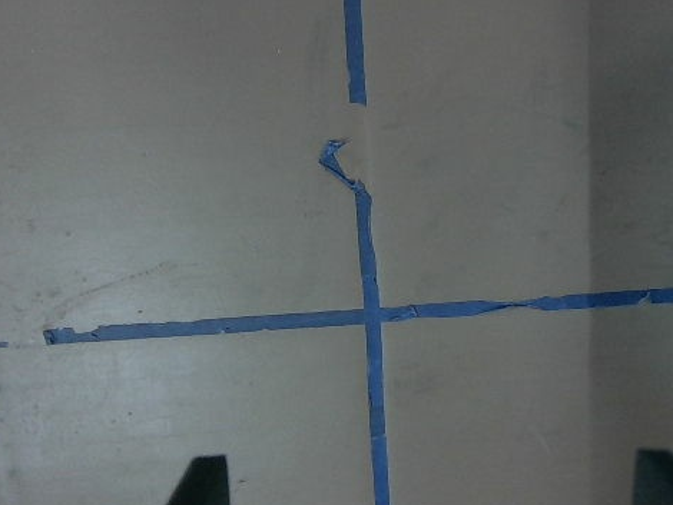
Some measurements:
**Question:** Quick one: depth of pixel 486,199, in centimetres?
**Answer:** Its depth is about 41.0 centimeters.

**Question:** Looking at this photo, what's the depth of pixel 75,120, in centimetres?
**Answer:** Depth: 40.9 centimeters.

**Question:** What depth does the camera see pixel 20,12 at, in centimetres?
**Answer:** It's roughly 39.6 centimeters from the lens.

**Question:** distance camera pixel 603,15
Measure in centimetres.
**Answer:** Somewhere near 38.3 centimeters.

